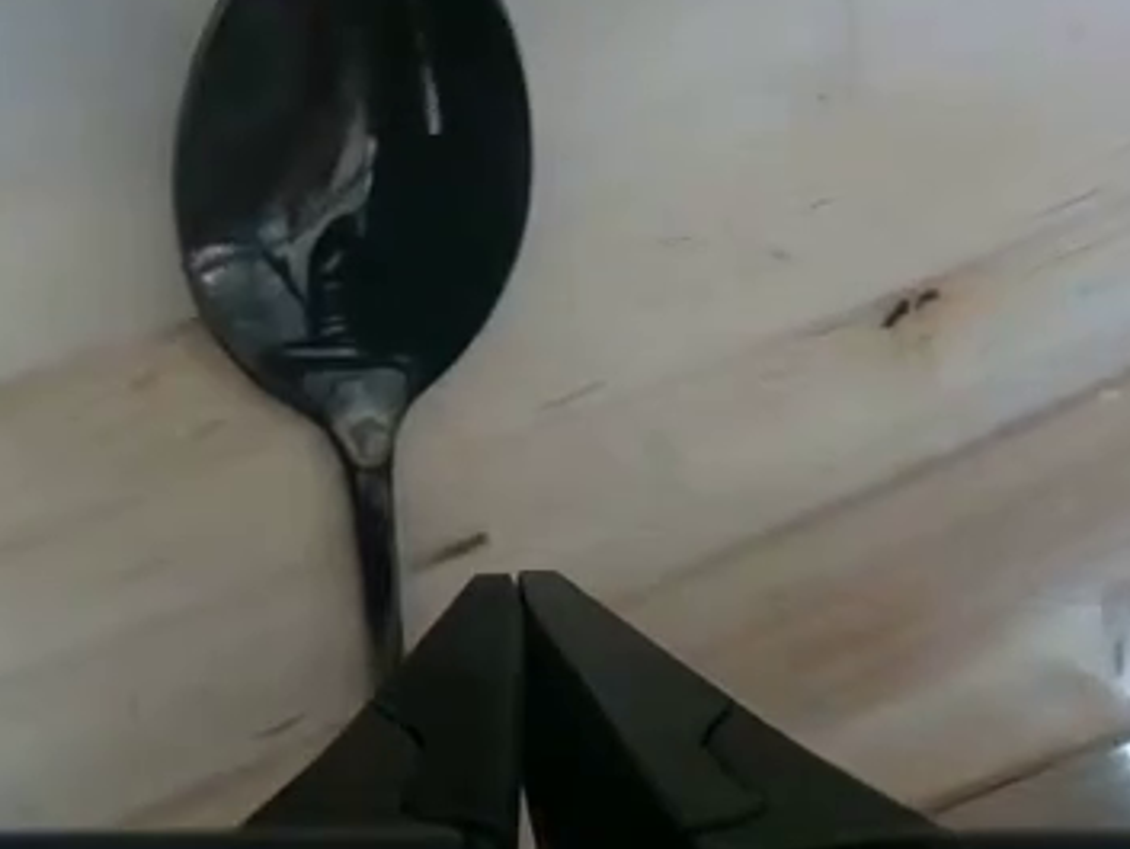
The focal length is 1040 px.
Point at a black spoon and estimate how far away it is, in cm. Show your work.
Location: (356, 145)
Edge pixels: (175, 216), (491, 310)
Apparent size = sqrt((491 - 175)**2 + (310 - 216)**2) = 330 px
Actual size ~ 3.6 cm
Distance = focal length * actual size / apparent size = 1040 * 3.6 / 330 = 11.3 cm
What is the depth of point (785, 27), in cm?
13.6
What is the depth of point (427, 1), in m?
0.10
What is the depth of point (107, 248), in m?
0.11
